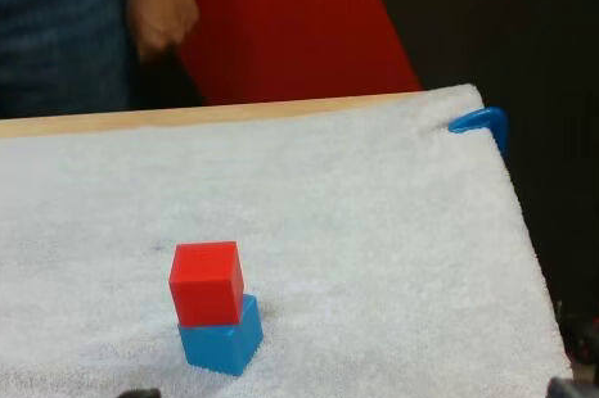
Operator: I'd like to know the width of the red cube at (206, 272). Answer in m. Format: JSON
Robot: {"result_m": 0.046}
